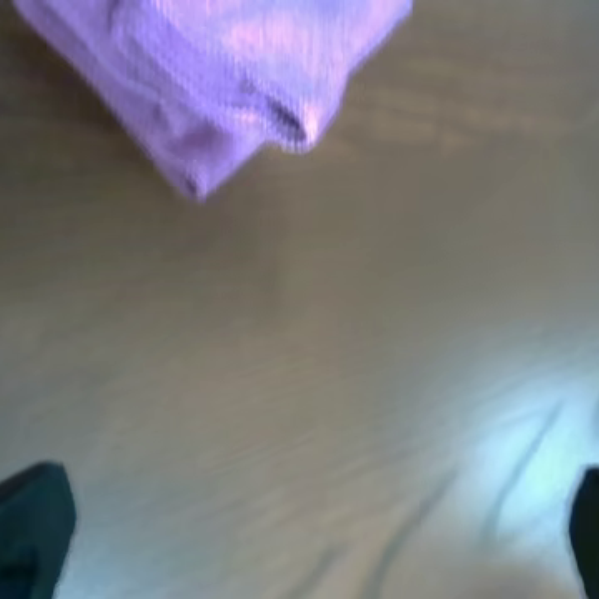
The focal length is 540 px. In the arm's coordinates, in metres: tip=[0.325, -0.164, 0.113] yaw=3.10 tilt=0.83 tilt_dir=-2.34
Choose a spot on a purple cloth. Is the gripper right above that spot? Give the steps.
Purple cloth: pixel (218, 74)
Where the gripper would land: (111, 427)
Offset right in the image ≈ 0.017 m
Offset up in the image ≈ 0.121 m
Image right, in the arm's axes = (cos(yaw), sin(yaw)) = (cos(3.10), sin(3.10)) = (-0.999, 0.042)
Image up, in the arm's axes = (-sin(yaw), cos(yaw)) = (-0.042, -0.999)
Move = offset right × image right + offset up × image up = 0.017 × (-0.999, 0.042) + 0.121 × (-0.042, -0.999) = (-0.022, -0.120) m
New position = tip + move = (0.325, -0.164) + (-0.022, -0.120) = (0.303, -0.284) m
Distance to move = √((-0.022)² + (-0.120)²) = 0.122 m
Lined up (within 0.02 m)? 0.122 ≥ 0.02, so no
